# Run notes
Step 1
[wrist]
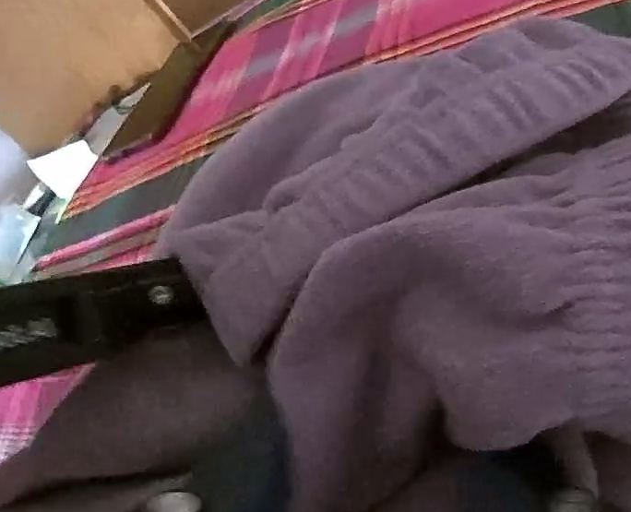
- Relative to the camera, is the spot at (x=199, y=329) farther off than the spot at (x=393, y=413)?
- Yes.
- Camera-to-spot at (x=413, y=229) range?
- About 9.8 centimeters.
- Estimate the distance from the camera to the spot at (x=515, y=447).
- Its depth is about 9.1 centimeters.
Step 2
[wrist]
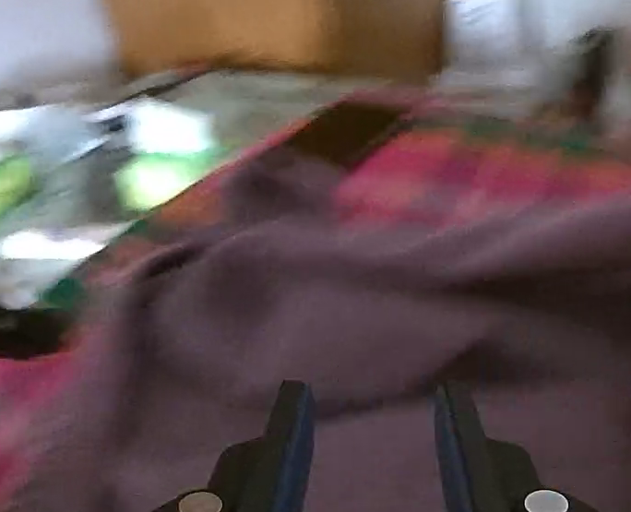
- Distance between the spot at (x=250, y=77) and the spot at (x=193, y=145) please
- About 41.7 centimeters.
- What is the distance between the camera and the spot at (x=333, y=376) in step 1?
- It's about 10.4 centimeters away.
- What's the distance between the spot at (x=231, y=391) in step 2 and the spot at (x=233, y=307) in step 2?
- Close to 4.2 centimeters.
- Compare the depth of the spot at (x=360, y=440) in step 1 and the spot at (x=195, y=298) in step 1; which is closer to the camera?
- The spot at (x=360, y=440) in step 1, I think.
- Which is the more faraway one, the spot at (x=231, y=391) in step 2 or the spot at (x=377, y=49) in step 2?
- The spot at (x=377, y=49) in step 2 lies farther out.
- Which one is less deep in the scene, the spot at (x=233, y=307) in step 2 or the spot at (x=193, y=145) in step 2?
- The spot at (x=233, y=307) in step 2 is the nearer one.
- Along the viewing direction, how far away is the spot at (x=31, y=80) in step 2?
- Roughly 136.7 centimeters.
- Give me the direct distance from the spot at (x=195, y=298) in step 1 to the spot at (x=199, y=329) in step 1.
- Roughly 0.8 centimeters in a straight line.
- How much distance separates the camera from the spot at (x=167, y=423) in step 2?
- 25.5 centimeters.
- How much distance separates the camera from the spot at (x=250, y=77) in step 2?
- I'd estimate 98.5 centimeters.
